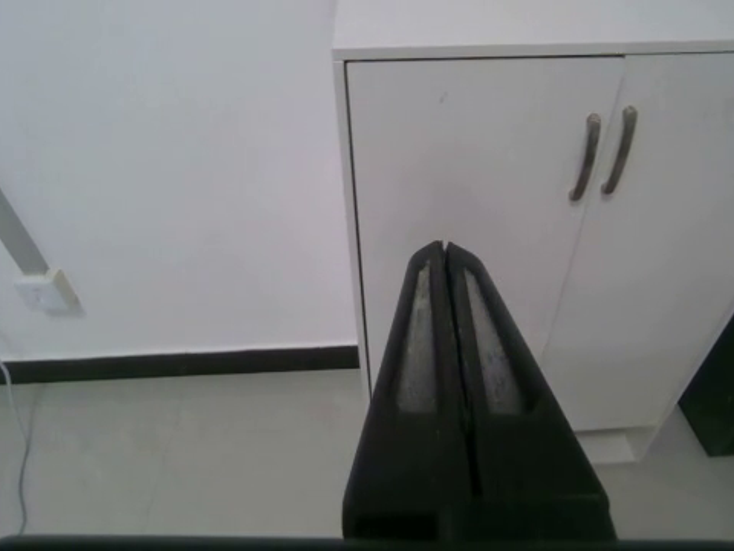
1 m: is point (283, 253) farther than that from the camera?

No.

